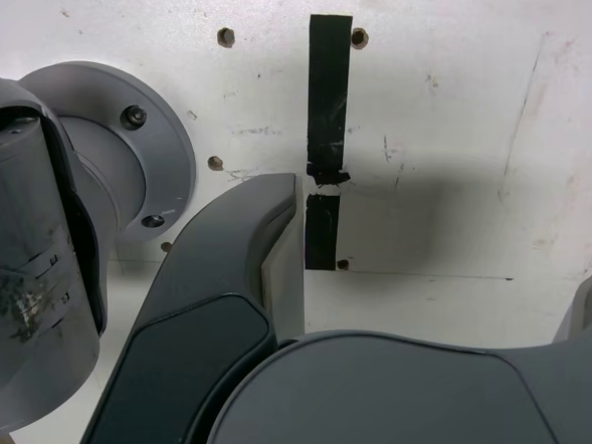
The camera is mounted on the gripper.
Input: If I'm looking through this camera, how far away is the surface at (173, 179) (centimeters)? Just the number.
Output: 21.9
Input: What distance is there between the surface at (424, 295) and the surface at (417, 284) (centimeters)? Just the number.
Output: 1.1
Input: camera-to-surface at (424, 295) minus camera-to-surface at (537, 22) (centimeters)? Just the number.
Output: 8.2
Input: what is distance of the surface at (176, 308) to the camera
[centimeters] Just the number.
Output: 7.5
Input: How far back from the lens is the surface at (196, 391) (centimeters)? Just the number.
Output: 6.1
